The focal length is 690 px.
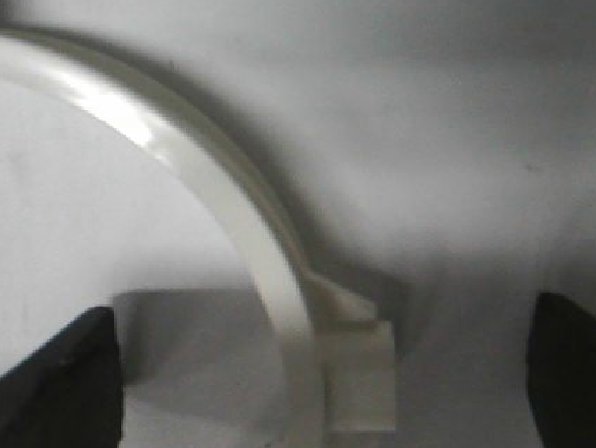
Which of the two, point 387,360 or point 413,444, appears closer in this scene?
point 387,360

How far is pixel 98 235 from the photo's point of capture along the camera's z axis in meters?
0.129

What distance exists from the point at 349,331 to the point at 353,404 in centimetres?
1.2

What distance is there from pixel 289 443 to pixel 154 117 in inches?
2.26

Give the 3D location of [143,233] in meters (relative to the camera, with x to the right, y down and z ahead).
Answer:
(-0.028, 0.002, 0.128)

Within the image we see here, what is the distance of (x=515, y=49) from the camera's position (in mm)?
118

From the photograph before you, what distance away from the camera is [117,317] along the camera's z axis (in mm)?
132

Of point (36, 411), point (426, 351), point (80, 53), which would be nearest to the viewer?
point (36, 411)

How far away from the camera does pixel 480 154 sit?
12.3 cm

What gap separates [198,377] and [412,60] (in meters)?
0.072

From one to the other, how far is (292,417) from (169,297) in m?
0.033

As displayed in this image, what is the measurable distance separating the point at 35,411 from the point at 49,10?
6.9 cm

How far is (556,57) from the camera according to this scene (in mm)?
118

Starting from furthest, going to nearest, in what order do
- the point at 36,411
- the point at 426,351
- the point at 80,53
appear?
the point at 426,351, the point at 80,53, the point at 36,411

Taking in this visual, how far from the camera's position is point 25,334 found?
0.134 m

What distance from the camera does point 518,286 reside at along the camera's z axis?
0.129 meters

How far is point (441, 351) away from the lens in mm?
132

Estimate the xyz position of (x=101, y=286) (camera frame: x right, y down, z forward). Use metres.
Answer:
(-0.037, 0.011, 0.131)

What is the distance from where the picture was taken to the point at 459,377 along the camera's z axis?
0.437ft

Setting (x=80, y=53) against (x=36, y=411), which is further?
(x=80, y=53)

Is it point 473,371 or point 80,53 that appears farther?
point 473,371

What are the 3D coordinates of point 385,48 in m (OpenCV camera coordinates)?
(0.015, -0.031, 0.119)
